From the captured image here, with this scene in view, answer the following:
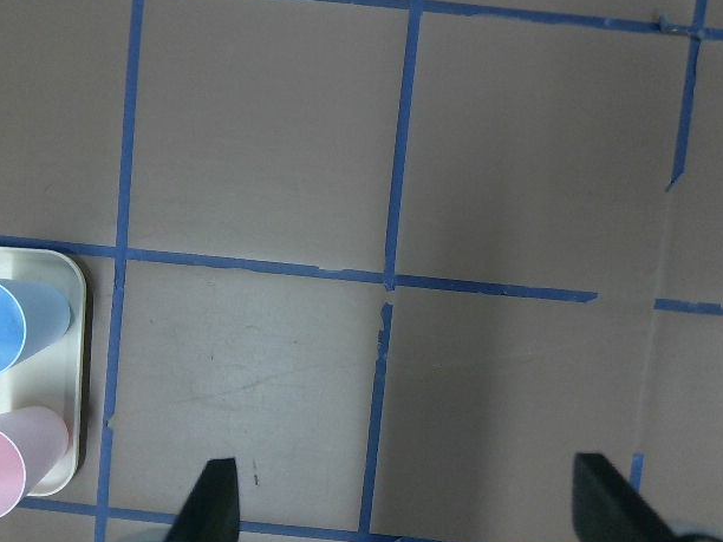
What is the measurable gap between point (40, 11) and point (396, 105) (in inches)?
12.56

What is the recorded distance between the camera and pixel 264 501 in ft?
1.63

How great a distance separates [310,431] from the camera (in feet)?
1.62

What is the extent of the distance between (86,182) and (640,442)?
1.790 ft

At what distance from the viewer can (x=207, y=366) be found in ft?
1.61

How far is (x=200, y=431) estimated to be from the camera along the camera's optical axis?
494 mm

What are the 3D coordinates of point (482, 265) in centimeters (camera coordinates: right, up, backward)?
(10.7, 0.5, -48.4)

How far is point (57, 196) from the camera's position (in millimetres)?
482

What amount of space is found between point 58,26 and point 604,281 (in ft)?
1.73

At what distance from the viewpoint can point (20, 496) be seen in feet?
1.35

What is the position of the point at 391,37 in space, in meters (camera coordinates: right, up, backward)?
(0.026, 0.202, -0.472)

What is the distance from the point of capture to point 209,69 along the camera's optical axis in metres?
0.47

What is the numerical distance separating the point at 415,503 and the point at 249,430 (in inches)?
6.45

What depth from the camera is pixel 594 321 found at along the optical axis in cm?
48.7

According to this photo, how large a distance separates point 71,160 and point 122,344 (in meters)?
0.17

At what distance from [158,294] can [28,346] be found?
4.29 inches

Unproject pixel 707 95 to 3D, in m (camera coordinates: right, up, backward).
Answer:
(0.300, 0.153, -0.474)

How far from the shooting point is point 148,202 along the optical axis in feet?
1.58
